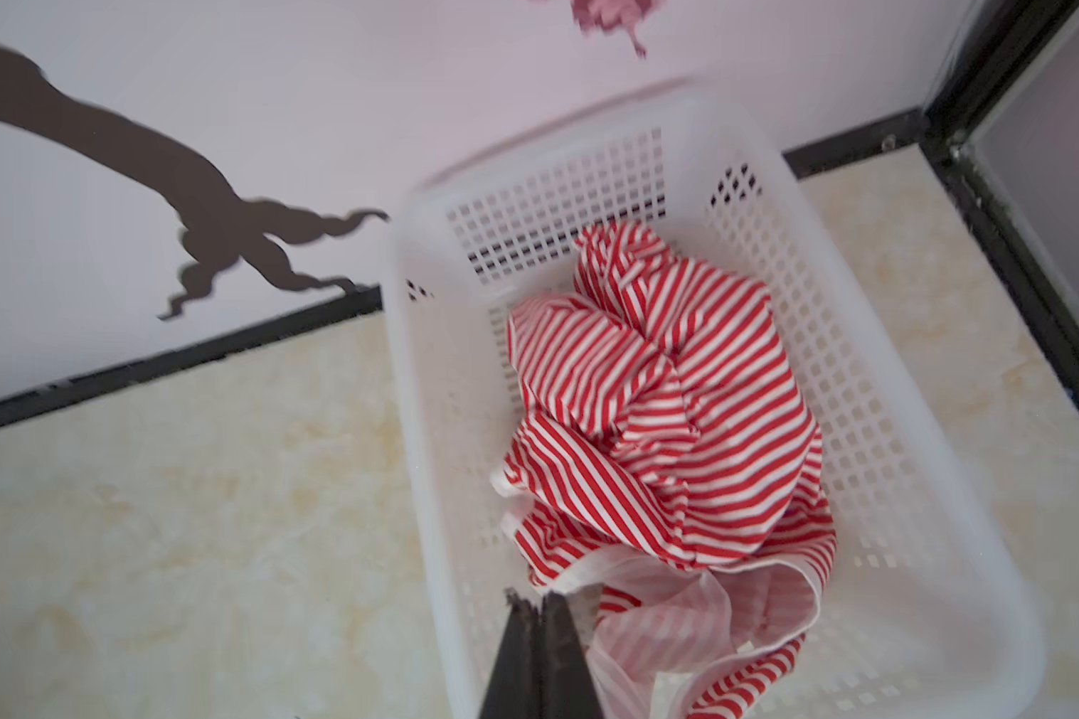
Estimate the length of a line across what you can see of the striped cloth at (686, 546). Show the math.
True span ≈ 29.2 cm
Opposite edges: (578, 256), (747, 708)
Span in the image = √((747 - 578)² + (708 - 256)²) = 483 px
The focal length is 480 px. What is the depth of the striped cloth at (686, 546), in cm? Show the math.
Depth = focal length · true span / span in the image = 480 · 29.2 / 483 = 29.0 cm
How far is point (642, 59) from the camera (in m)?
0.348
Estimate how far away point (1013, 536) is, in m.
0.302
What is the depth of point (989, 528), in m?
0.216
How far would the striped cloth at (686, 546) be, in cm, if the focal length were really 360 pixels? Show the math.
Depth = focal length · true span / span in the image = 360 · 29.2 / 483 = 21.8 cm
